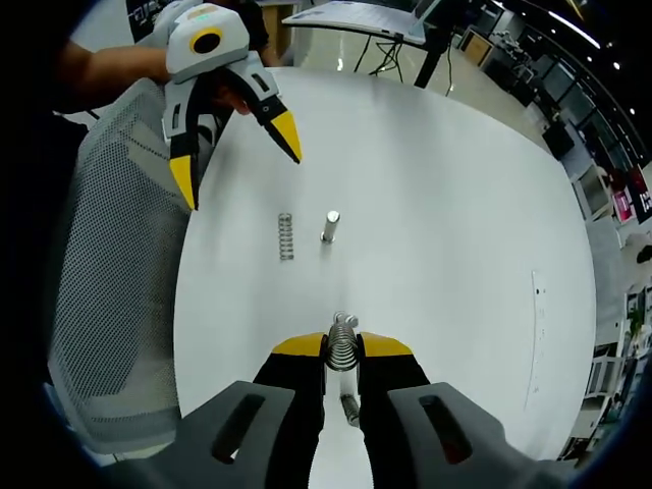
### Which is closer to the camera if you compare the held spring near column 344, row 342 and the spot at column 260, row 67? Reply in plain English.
Between the spot at column 260, row 67 and the held spring near column 344, row 342, the nearer to the camera turns out to be the held spring near column 344, row 342.

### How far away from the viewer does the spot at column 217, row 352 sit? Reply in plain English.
Along the camera's viewing axis, the spot at column 217, row 352 is 18.9cm out.

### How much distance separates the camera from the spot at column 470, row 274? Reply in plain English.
Looking through the camera, the spot at column 470, row 274 is about 25.7cm away.

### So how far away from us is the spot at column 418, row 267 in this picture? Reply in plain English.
From the viewpoint of this photo, the spot at column 418, row 267 is 25.0cm away.

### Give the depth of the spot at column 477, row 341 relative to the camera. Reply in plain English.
The spot at column 477, row 341 appears at a camera distance of 22.6cm.

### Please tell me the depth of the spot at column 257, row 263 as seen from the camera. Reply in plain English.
The estimated depth of the spot at column 257, row 263 from the camera is 22.8cm.

